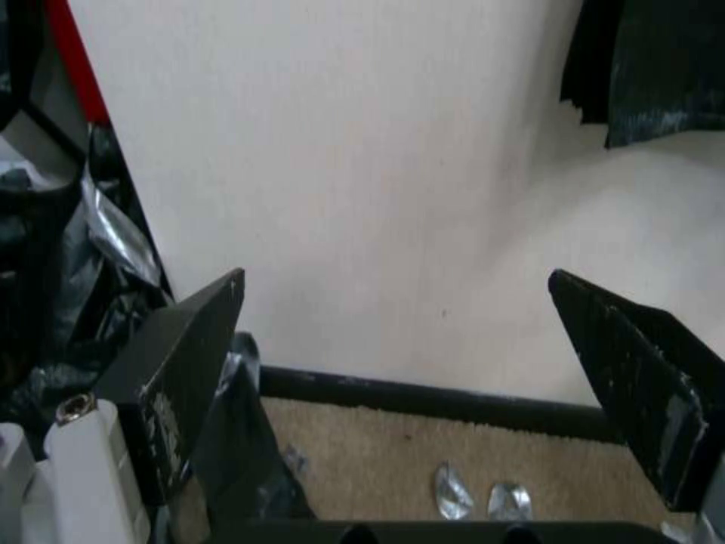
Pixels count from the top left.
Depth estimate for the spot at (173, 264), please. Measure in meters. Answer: approximately 0.465 meters
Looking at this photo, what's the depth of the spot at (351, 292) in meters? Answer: approximately 0.454 meters
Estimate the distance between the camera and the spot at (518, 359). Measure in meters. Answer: approximately 0.481 meters
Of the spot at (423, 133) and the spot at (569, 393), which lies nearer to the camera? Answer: the spot at (423, 133)
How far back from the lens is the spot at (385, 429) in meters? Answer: approximately 0.538 meters
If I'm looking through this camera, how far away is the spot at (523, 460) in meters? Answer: approximately 0.514 meters
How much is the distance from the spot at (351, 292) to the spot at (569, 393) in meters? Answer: approximately 0.318 meters
